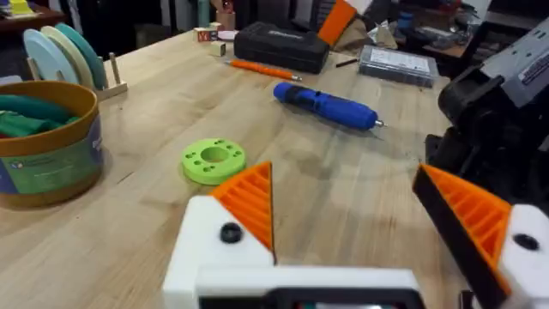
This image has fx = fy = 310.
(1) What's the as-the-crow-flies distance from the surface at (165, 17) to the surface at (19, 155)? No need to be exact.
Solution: 93 inches.
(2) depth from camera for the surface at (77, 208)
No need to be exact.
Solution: 14 inches.
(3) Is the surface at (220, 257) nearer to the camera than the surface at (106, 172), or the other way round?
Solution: The surface at (220, 257).
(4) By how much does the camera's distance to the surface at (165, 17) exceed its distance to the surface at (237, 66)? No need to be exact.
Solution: 62 inches.
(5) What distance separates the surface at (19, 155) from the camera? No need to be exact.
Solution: 12 inches.
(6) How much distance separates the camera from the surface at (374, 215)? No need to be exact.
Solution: 16 inches.
